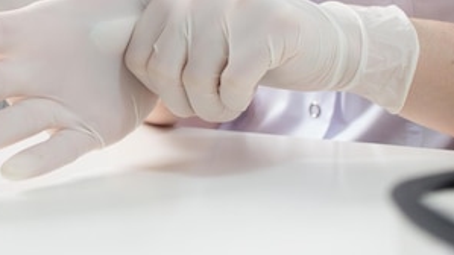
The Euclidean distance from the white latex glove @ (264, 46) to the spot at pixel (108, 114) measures 108 millimetres.
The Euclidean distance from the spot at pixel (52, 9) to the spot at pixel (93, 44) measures 35 millimetres.
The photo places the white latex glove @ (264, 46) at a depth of 680 millimetres.
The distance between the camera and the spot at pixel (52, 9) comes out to 719 millimetres.
